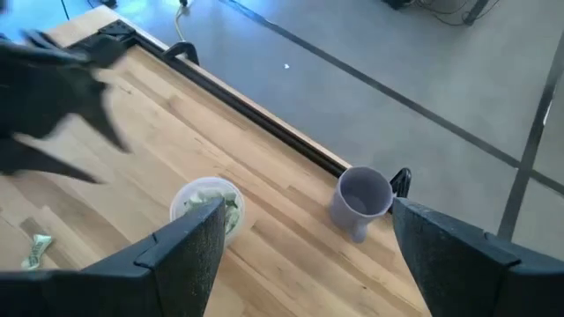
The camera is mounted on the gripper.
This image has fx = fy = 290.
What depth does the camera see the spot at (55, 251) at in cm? 44
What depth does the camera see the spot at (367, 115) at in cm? 180
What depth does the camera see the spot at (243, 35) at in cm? 207
